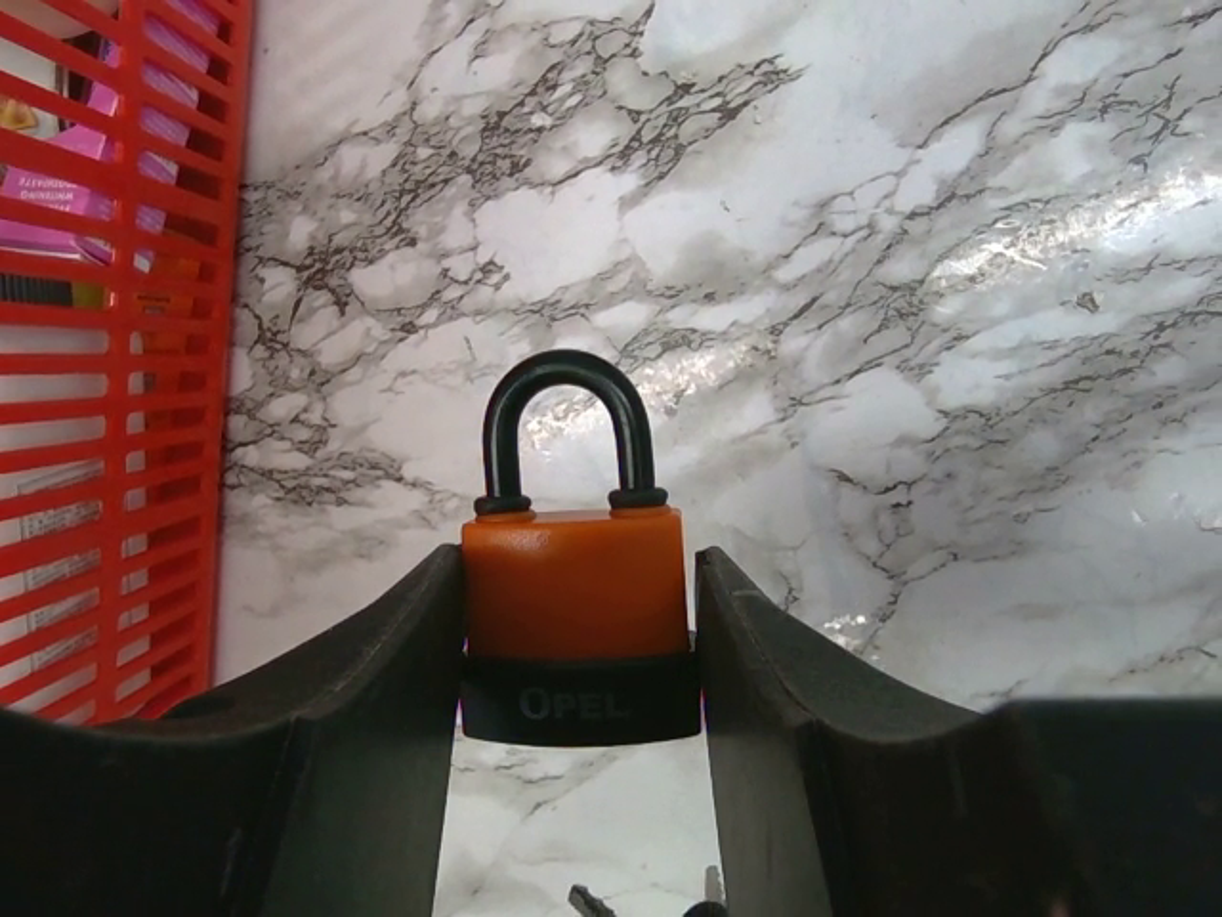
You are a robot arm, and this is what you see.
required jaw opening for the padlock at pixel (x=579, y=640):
4 cm
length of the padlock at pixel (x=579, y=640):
7 cm
